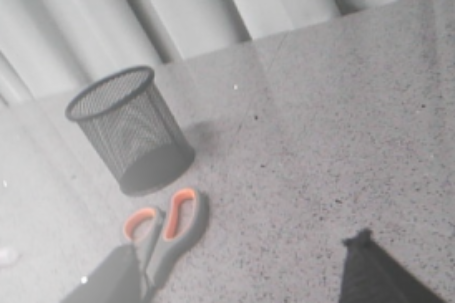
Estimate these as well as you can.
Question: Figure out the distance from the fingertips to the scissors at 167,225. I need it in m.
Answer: 0.316m.

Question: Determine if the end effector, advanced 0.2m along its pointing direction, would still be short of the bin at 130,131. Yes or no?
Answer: Yes.

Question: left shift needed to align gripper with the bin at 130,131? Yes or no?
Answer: Yes.

